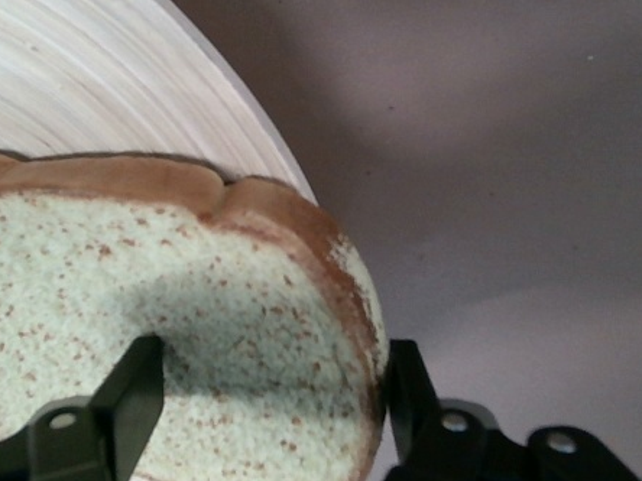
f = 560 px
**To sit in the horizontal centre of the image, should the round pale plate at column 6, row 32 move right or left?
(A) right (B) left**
A

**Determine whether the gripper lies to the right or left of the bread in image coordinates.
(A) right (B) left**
A

